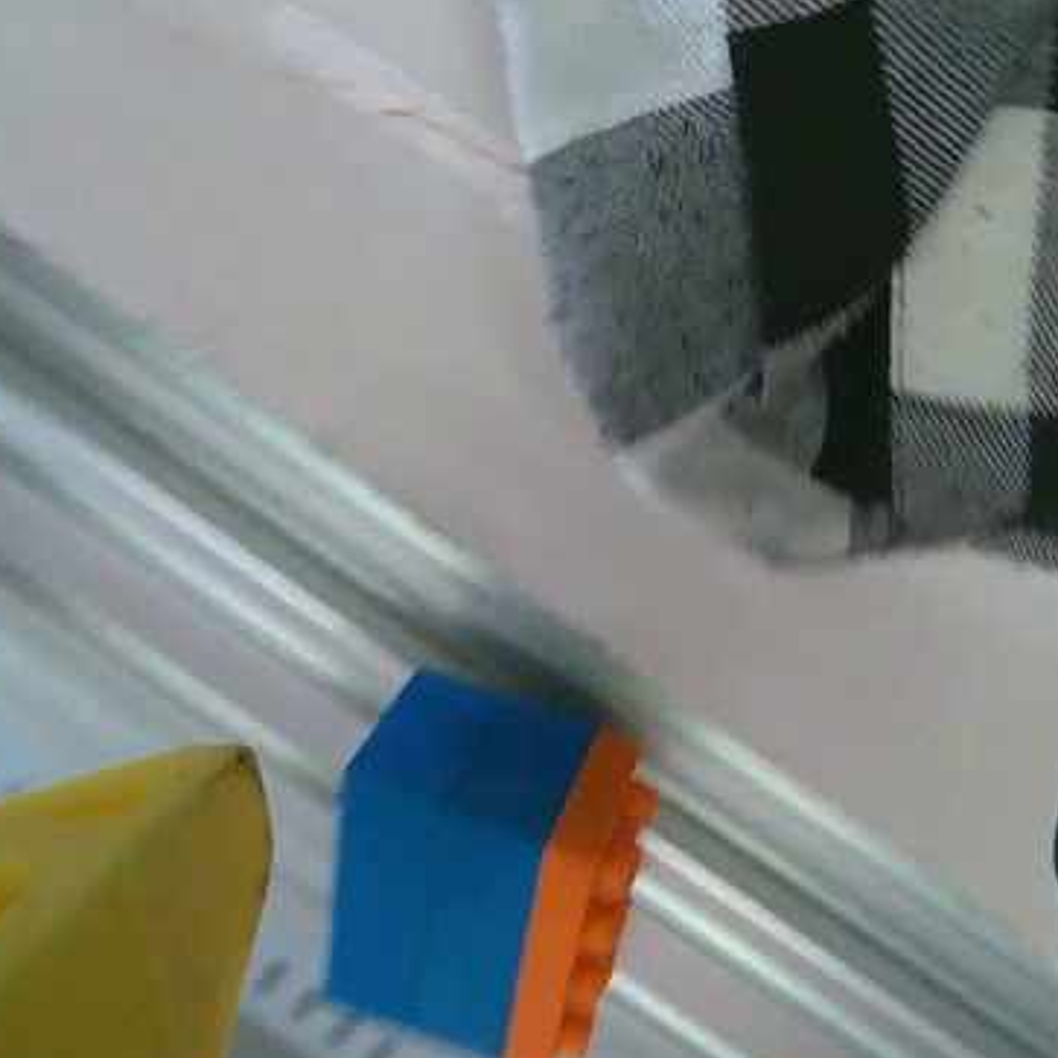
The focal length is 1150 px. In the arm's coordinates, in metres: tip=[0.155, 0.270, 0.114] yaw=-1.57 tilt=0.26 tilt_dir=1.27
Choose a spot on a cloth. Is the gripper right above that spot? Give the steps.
Cloth: at (881, 53)
Going straight down, the gripper lands at: (798, 445)
Error right in the picture ≈ 0.008 m
Error up in the picture ≈ 0.053 m
Picture right, in the arm's axes = (cos(yaw), sin(yaw)) = (cos(-1.57), sin(-1.57)) = (0.001, -1.000)
Picture up, in the arm's axes = (-sin(yaw), cos(yaw)) = (1.000, 0.001)
Move = error right · picture right + error up · picture up = 0.008 · (0.001, -1.000) + 0.053 · (1.000, 0.001) = (0.053, -0.008) m
New position = tip + move = (0.155, 0.270) + (0.053, -0.008) = (0.208, 0.262) m
Length of the move = √(0.053² + (-0.008)²) = 0.054 m
Lined up (within 0.02 m)? 0.054 ≥ 0.02, so no
